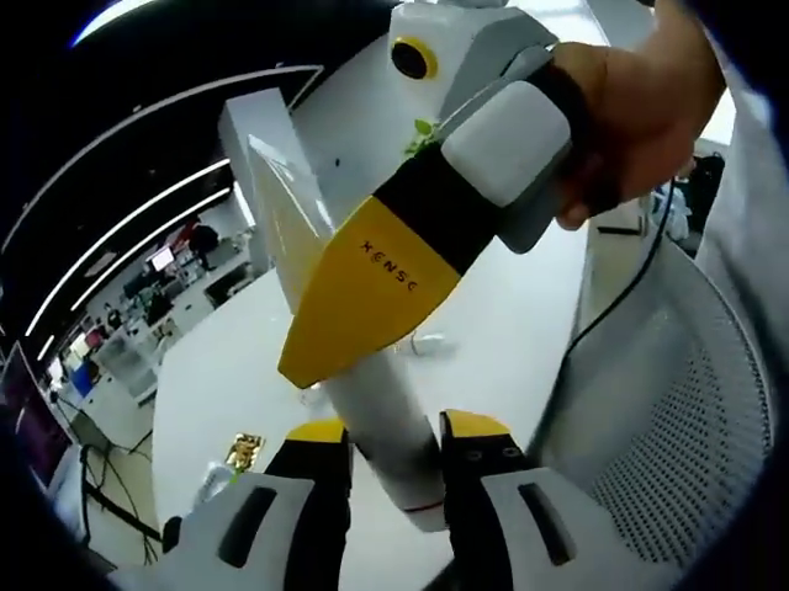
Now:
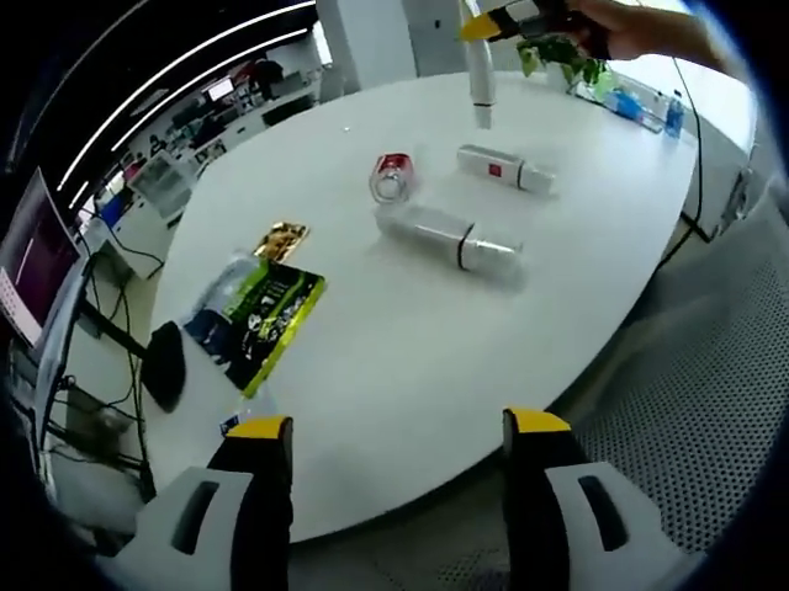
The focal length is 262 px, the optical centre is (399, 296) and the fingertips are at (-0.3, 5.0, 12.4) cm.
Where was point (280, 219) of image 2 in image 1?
[240, 432]
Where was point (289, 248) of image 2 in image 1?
[253, 456]
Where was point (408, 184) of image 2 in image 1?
[324, 387]
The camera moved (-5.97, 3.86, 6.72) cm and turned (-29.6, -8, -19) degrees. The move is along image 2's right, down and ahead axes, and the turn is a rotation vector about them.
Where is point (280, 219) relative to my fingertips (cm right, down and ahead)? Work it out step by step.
In image 1: (240, 432)
Lens distortion: too large to triangulate
Estimated depth: about 29.4 cm
Right of the camera: about -14.9 cm
Down from the camera: about -9.6 cm
Offset = (right, down, depth) - fingertips = (-14.9, -9.6, 29.4) - (-0.3, 5.0, 12.4) = (-14.6, -14.6, 17.0) cm
Would closing now pinch that exact spot? no
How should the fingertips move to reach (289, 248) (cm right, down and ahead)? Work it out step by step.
In image 1: (253, 456)
Lens distortion: too large to triangulate
Estimated depth: about 25.2 cm
Right of the camera: about -11.5 cm
Down from the camera: about -5.0 cm
Offset = (right, down, depth) - fingertips = (-11.5, -5.0, 25.2) - (-0.3, 5.0, 12.4) = (-11.2, -10.0, 12.8) cm
Would closing now pinch that exact spot? no
